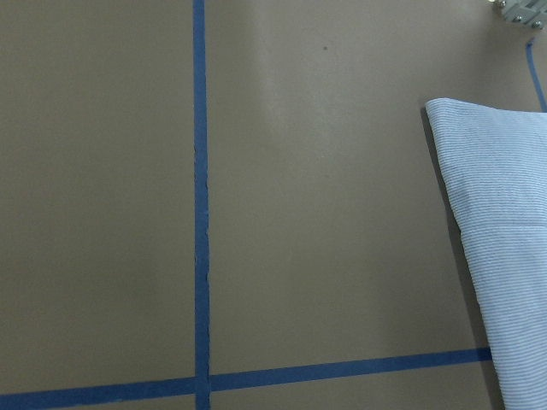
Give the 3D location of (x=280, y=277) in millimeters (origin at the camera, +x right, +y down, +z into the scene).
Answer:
(5, 51, 290)

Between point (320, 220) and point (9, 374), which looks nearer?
point (9, 374)

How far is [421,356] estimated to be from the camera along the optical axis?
12.00 inches

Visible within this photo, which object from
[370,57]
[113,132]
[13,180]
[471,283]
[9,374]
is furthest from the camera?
[370,57]

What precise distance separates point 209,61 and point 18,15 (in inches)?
5.64

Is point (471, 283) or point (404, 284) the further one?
point (471, 283)

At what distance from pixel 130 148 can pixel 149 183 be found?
0.030m

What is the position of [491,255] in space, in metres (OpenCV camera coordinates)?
(0.192, 0.043, 0.351)

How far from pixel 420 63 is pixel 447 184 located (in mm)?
136

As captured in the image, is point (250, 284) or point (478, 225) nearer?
point (250, 284)

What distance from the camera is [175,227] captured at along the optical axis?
0.913 ft

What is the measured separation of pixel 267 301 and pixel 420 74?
285 millimetres

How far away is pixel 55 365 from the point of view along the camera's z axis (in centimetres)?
23.0

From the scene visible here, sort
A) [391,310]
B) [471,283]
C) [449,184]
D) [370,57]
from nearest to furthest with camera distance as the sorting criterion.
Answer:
[391,310], [471,283], [449,184], [370,57]

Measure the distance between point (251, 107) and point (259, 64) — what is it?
45 mm

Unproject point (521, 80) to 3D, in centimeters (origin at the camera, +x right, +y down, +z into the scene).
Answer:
(28.7, -14.7, 45.9)

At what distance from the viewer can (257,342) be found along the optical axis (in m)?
0.270

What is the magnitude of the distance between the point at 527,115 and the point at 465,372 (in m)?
0.291

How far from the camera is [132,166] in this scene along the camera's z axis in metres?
0.283

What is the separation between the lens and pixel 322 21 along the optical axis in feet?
1.274

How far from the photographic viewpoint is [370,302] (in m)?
0.306

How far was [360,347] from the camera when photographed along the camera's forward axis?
0.958ft

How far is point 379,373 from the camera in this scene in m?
0.290
